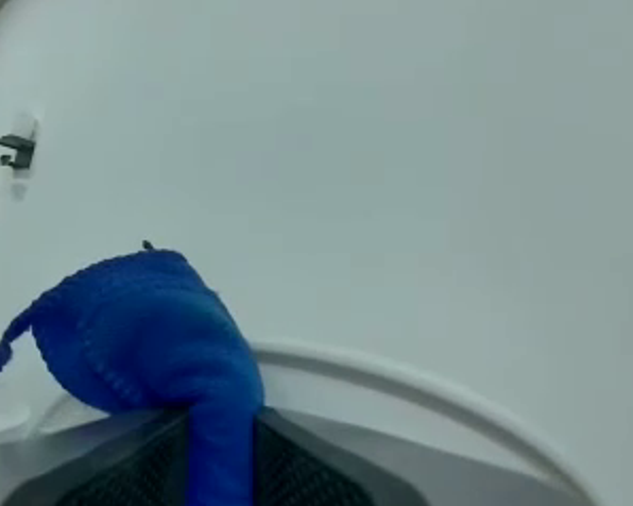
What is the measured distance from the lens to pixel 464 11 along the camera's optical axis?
0.46m

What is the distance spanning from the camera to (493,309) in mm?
417

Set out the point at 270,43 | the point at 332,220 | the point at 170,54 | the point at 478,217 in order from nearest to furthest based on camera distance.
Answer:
the point at 478,217 < the point at 332,220 < the point at 270,43 < the point at 170,54

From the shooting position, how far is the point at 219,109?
0.58m

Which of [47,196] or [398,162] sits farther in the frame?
[47,196]

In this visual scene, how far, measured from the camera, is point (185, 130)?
597 millimetres

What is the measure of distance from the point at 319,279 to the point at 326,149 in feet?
0.67

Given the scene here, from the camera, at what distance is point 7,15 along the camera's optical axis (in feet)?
3.96

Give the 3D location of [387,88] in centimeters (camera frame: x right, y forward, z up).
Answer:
(12.1, 48.8, 25.5)

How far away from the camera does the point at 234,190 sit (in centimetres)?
54.8

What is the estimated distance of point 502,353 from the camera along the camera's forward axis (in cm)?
40.7

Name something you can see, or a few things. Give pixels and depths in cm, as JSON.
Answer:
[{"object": "cloth", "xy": [207, 373], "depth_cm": 9.4}]

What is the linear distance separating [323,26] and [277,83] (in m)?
0.14

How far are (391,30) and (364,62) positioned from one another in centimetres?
7.7

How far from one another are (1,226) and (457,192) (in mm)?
1435

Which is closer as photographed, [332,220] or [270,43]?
[332,220]

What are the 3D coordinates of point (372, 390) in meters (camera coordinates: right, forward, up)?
(0.085, 0.445, -0.190)

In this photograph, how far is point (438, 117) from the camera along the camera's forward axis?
18.21 inches
